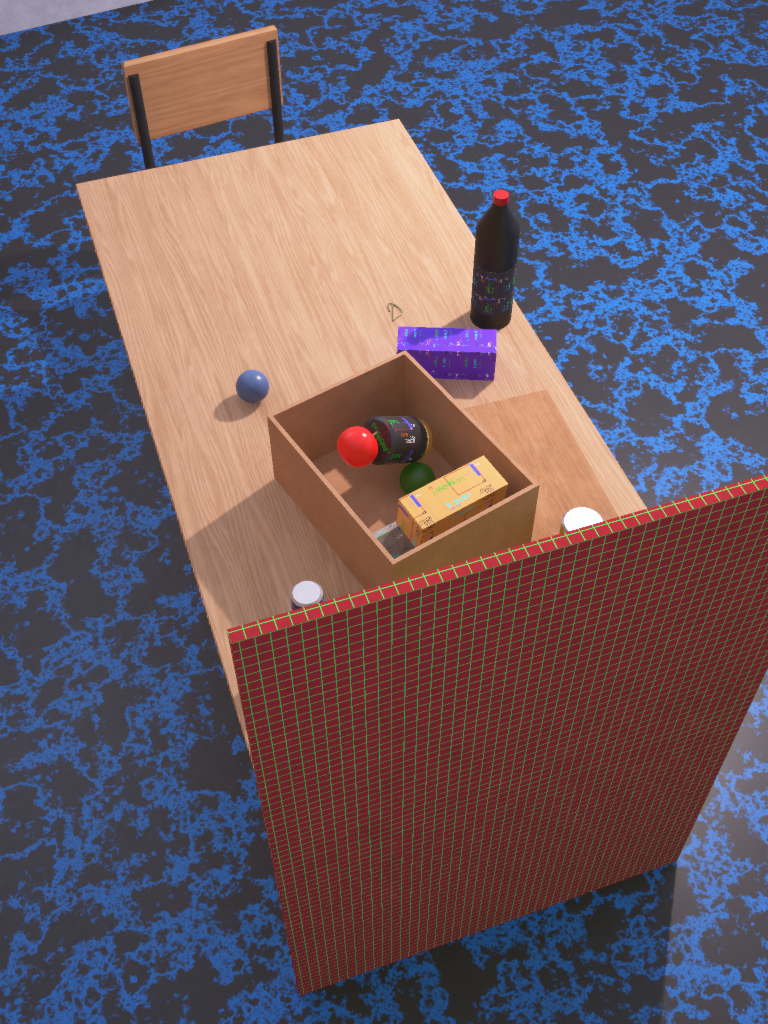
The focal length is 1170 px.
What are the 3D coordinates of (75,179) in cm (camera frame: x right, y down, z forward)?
(-107.6, -116.0, 408.8)

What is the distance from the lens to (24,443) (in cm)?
329.9

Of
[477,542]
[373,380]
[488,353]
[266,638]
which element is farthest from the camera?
[488,353]

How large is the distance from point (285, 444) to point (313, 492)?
0.100 m

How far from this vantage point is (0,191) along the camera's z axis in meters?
4.046

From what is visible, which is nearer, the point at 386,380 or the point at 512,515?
the point at 512,515

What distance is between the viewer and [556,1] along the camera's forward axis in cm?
485.5

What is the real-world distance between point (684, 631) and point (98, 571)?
69.13 inches

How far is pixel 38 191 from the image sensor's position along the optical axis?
404.5 cm

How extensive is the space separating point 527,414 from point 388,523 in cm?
39.2

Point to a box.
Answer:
(451, 351)

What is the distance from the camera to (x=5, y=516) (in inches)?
123.32

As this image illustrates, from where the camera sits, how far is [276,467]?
2.179m

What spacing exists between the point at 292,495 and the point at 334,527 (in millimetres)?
162

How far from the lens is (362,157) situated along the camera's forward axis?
2.879 metres

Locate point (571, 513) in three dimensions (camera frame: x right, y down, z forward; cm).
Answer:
(32.3, 0.3, 201.9)

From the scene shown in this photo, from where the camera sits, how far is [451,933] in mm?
2374

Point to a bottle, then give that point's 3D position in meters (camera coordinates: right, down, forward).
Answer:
(495, 265), at (0.223, -0.494, 2.346)

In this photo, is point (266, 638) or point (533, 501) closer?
point (266, 638)
